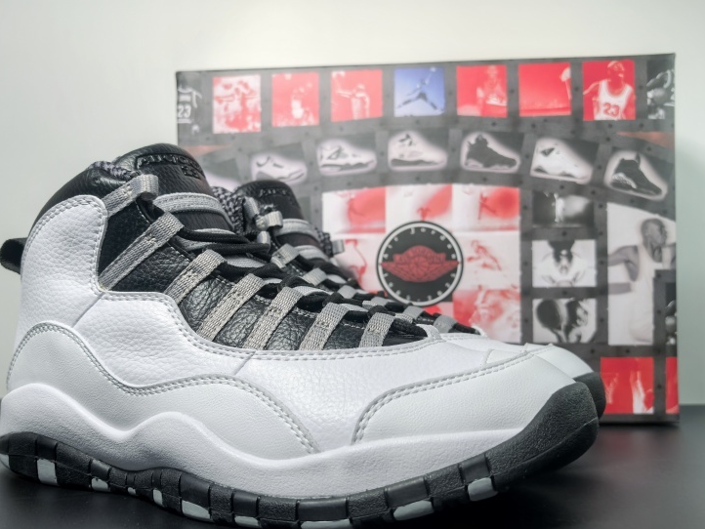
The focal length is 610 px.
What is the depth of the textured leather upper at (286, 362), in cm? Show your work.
Edge pixels: (20, 297), (598, 423)
True span across the line of sight ≈ 28.3 cm
Span in pixels = sqrt((598 - 20)^2 + (423 - 297)^2) = 592 px
Distance from the camera = focal length * true span / span in pixels = 610 * 28.3 / 592 = 29.2 cm
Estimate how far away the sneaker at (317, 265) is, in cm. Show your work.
Edge pixels: (212, 187), (602, 415)
True span across the line of sight ≈ 28.2 cm
Span in pixels = sqrt((602 - 212)^2 + (415 - 187)^2) = 452 px
Distance from the camera = focal length * true span / span in pixels = 610 * 28.2 / 452 = 38.1 cm
